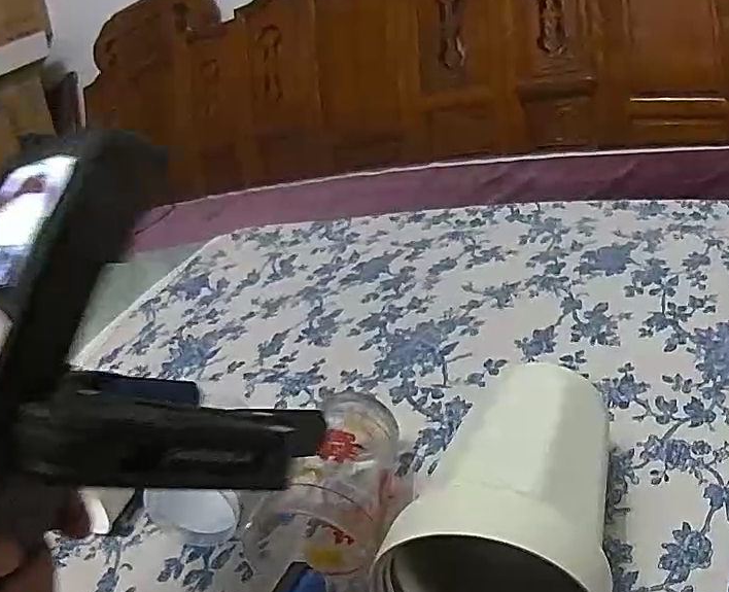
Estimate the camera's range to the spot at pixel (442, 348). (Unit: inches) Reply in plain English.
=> From the lens, the spot at pixel (442, 348) is about 18.5 in away.
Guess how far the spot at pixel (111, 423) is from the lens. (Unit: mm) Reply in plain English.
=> The spot at pixel (111, 423) appears at a camera distance of 163 mm.
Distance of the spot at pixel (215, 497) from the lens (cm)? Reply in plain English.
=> The range from the camera to the spot at pixel (215, 497) is 36.2 cm.
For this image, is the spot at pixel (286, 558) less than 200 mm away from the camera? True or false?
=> false
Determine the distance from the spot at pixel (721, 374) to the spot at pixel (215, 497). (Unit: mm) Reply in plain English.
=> As the crow flies, the spot at pixel (721, 374) to the spot at pixel (215, 497) is 324 mm.
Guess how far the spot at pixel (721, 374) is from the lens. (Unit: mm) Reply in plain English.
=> The estimated depth of the spot at pixel (721, 374) from the camera is 351 mm.
